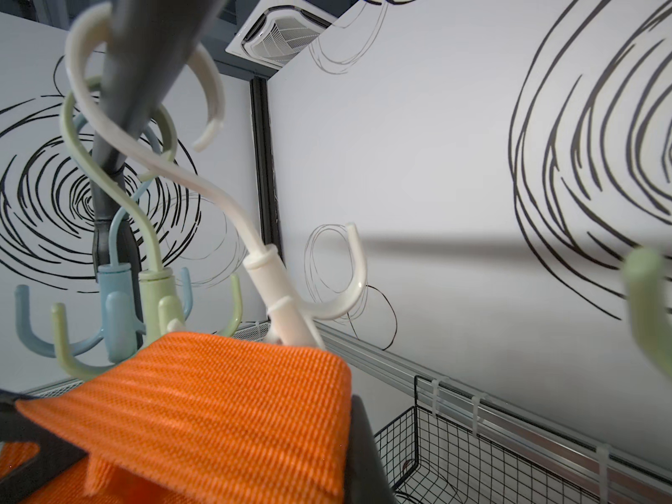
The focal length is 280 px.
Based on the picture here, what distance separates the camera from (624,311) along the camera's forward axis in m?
0.245

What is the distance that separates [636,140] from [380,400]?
1.527ft

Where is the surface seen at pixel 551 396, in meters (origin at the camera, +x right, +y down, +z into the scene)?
(0.229, 0.142, 0.296)

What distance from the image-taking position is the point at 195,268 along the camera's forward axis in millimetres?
609

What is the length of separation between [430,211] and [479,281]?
0.103 m

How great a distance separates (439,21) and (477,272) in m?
0.284

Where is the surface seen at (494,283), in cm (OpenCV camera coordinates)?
(18.6, 3.4, 32.6)

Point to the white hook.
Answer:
[294,313]

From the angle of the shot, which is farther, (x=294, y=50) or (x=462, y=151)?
(x=294, y=50)

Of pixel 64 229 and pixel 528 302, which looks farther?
pixel 64 229

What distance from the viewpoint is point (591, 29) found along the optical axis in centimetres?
23.6

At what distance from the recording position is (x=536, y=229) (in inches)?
11.30

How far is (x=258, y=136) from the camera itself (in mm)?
665

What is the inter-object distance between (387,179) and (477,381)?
11.26 inches

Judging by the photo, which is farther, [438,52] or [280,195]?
[280,195]

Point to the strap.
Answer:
(207, 392)

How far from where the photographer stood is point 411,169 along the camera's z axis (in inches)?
15.40

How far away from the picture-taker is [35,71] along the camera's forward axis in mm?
448

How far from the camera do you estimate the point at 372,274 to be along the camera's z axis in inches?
18.89
